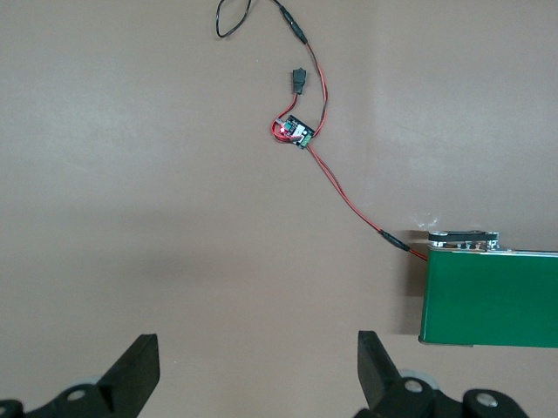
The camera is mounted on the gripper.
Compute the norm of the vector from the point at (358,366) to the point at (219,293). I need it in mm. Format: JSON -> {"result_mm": 475}
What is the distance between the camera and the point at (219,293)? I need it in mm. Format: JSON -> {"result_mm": 596}
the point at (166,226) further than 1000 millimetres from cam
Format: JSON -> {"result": false}
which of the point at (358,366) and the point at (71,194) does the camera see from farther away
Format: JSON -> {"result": "point at (71,194)"}
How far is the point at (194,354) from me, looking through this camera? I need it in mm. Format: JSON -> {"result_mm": 612}
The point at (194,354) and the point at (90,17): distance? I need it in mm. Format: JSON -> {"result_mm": 595}
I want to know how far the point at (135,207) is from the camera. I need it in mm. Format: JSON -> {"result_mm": 577}
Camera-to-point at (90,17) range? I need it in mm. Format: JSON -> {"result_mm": 536}
